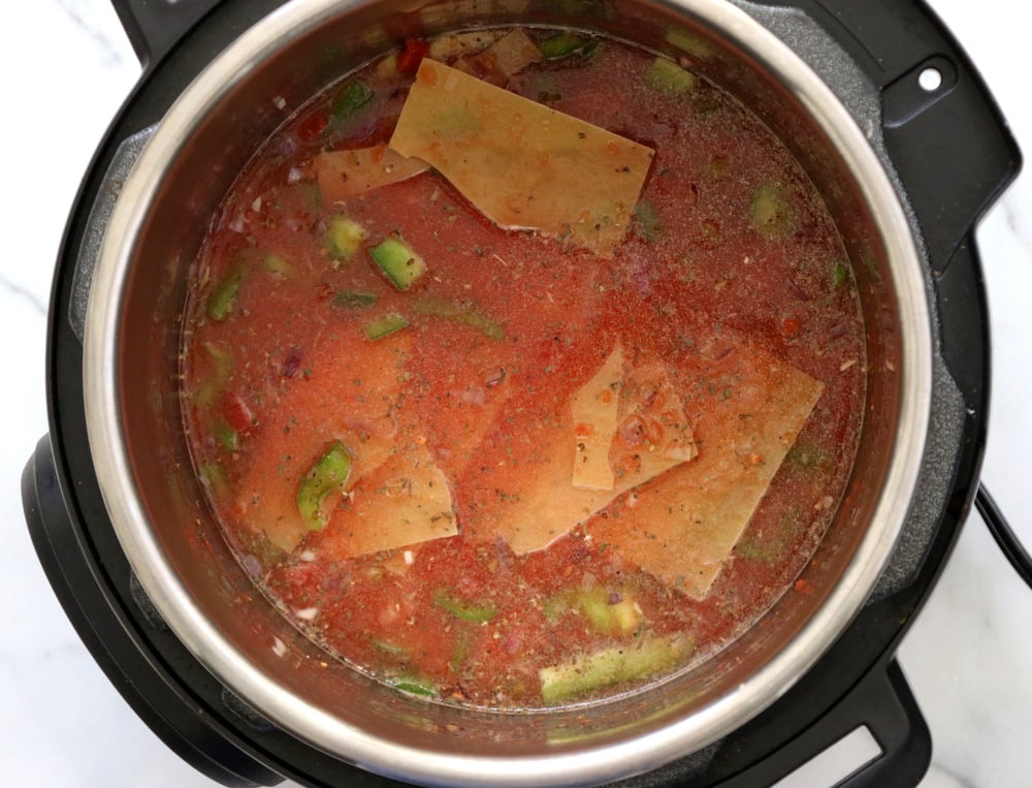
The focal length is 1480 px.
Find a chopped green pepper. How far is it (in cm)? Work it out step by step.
Position in the image: (612, 666)
Edges: (542, 687), (692, 643)
Apparent size = √((692 − 542)² + (687 − 643)²) = 156 px
Physical size ≈ 5.0 cm
Distance from the camera = focal length × physical size / apparent size = 1480 × 5.0 / 156 = 47.4 cm
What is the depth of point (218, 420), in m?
0.48
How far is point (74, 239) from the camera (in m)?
0.43
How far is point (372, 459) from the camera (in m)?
0.48
